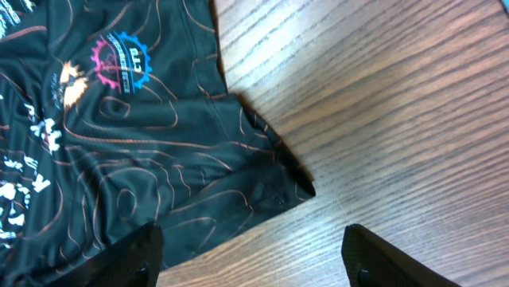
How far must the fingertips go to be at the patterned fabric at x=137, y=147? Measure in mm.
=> 131
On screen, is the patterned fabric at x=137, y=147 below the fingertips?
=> no
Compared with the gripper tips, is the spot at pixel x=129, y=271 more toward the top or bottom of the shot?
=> bottom
